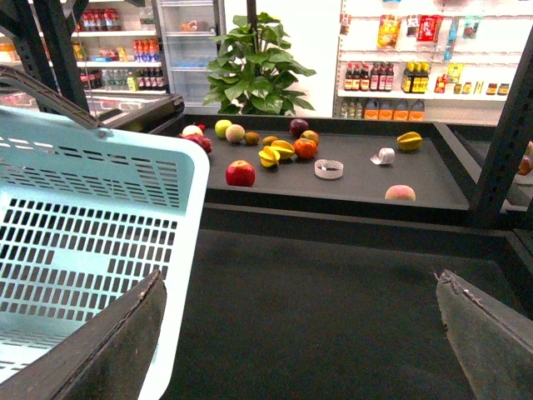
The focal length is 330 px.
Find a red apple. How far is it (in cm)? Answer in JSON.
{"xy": [239, 172], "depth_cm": 104.5}
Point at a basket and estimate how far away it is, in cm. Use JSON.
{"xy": [102, 203], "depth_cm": 52.6}
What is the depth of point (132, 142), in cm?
38.5
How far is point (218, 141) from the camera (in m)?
1.47
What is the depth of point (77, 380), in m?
0.06
